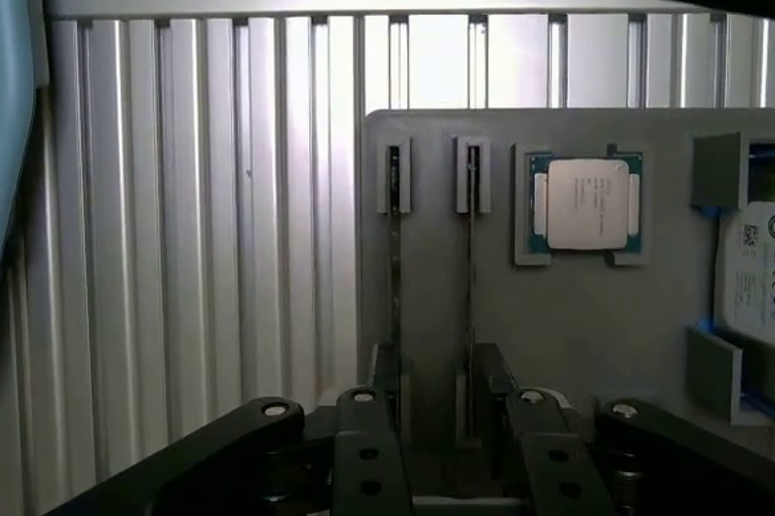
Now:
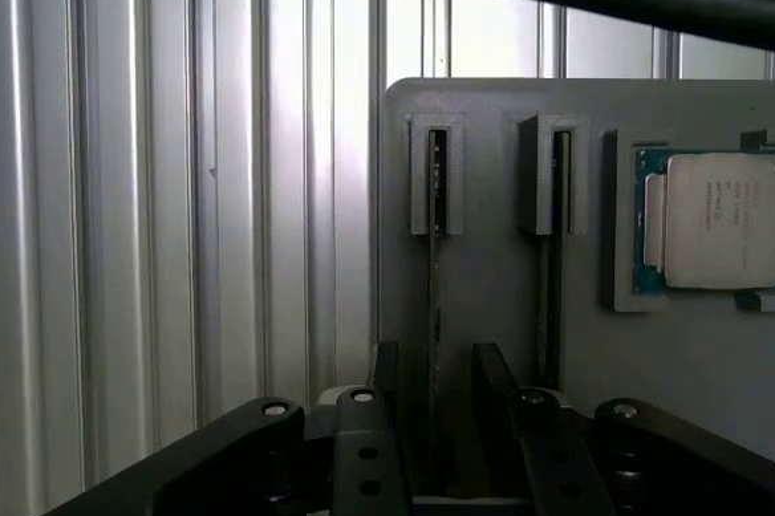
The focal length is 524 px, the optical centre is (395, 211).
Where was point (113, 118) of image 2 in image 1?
[183, 138]
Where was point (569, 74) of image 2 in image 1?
[489, 104]
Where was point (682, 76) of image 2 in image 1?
[568, 104]
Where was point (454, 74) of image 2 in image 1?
[411, 106]
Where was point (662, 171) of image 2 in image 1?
[546, 171]
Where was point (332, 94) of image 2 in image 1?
[329, 121]
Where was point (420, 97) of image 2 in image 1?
[386, 123]
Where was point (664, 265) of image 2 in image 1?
[547, 234]
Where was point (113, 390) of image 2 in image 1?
[184, 321]
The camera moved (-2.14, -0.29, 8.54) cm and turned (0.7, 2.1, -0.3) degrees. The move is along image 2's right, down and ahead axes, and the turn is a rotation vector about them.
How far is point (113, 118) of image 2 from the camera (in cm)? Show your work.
In image 1: (183, 138)
Lens distortion: small
Without the rotation = (183, 138) rotated by (-0.7, -2.1, 0.3) degrees = (161, 142)
Parallax in x = 161 - 113 = 48 px
Pixels from centre = 161 - 395 = -234 px
Depth = (focal length · move right - pixels from centre · move ahead) / parallax = (524 · (-2.14) - (-234) · 8.54) / 48 = (-1121.36 - (-1998.36)) / 48 = 877 / 48 = 18.3 cm
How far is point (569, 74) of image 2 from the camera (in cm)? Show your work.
In image 1: (489, 104)
Lens distortion: small
Without the rotation = (489, 104) rotated by (-0.7, -2.1, 0.3) degrees = (470, 112)
Parallax in x = 470 - 569 = -99 px
Pixels from centre = 470 - 395 = 75 px
Depth = (focal length · move right - pixels from centre · move ahead) / parallax = (524 · (-2.14) - 75 · 8.54) / (-99) = (-1121.36 - 640.5) / (-99) = -1761.86 / (-99) = 17.8 cm
